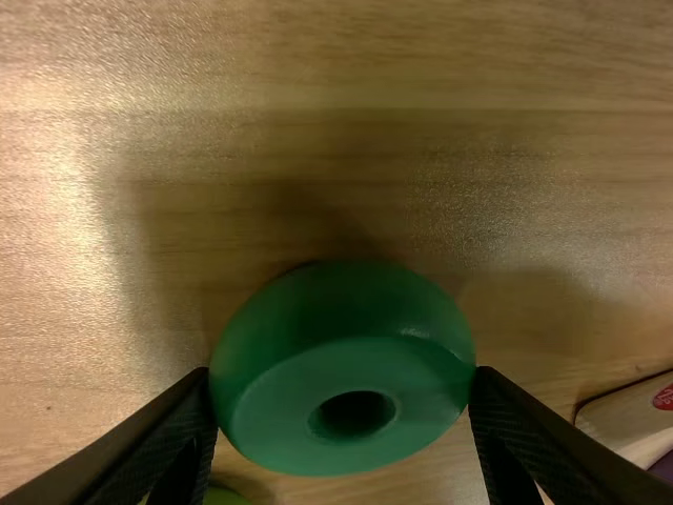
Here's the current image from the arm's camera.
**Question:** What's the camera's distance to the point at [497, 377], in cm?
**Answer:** 8.1 cm

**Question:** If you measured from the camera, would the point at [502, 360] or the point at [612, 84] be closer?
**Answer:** the point at [612, 84]

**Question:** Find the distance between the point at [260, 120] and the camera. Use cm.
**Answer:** 7.6 cm

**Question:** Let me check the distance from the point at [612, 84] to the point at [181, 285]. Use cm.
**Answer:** 10.2 cm

